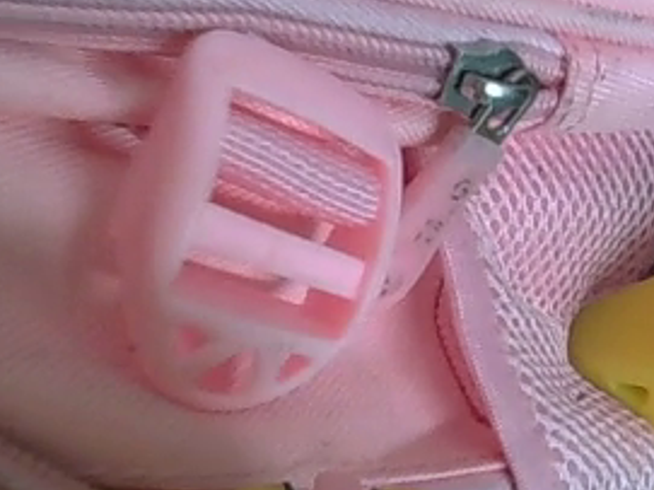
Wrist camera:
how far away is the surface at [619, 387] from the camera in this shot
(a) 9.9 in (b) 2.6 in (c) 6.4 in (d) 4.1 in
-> c
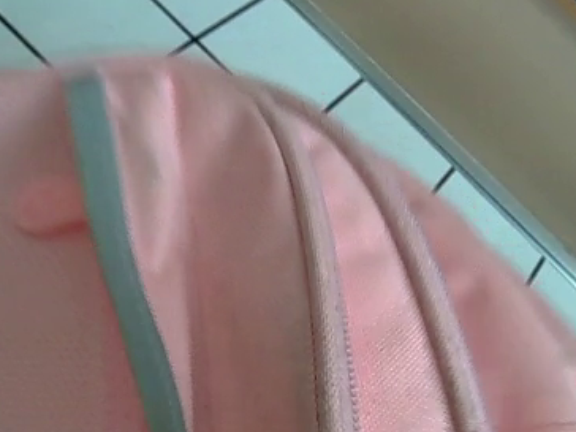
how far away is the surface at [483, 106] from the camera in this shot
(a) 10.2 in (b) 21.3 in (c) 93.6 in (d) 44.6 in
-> b
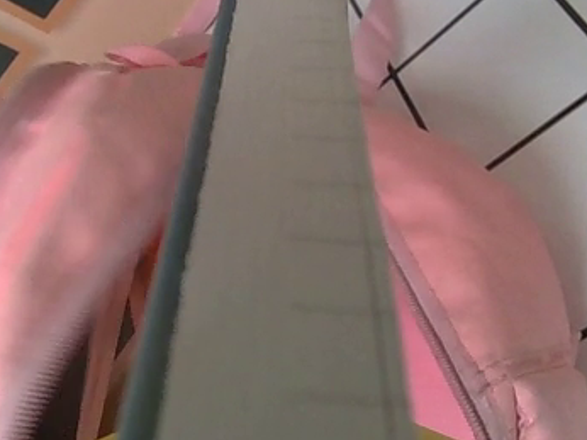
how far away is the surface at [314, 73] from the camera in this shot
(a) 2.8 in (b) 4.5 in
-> a
